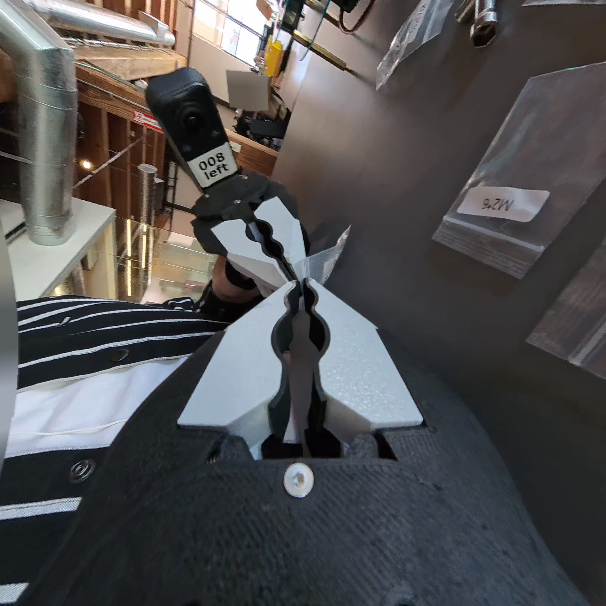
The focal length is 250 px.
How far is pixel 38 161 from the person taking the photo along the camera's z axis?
219.4 cm

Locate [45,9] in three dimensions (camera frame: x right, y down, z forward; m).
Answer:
(-2.179, -2.490, 2.155)

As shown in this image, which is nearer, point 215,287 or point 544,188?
point 544,188

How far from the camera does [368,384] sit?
7.4cm

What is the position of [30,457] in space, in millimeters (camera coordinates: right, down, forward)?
(-176, 100, 165)

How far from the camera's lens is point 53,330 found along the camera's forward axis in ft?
0.832

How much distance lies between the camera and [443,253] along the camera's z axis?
0.362ft

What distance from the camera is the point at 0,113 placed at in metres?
2.271

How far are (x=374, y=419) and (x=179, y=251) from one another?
3.932m

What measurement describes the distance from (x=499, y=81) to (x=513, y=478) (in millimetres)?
144

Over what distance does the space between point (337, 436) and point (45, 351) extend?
29.1 cm

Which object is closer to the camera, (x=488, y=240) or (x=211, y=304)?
(x=488, y=240)

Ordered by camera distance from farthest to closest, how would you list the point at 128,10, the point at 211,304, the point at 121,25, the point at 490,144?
1. the point at 128,10
2. the point at 121,25
3. the point at 211,304
4. the point at 490,144

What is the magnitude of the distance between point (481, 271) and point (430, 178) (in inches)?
2.35

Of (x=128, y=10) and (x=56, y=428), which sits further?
(x=128, y=10)

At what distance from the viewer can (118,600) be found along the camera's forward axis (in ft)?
0.122

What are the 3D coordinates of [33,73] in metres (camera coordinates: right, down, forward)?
(-1.966, -1.673, 1.856)

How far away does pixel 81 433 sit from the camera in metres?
0.181

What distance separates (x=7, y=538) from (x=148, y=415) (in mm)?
163

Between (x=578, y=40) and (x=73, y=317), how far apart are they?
1.315 feet

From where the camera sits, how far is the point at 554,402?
68 millimetres

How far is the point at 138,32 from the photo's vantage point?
400.2 centimetres

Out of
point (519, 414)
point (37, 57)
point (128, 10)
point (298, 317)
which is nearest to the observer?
point (519, 414)
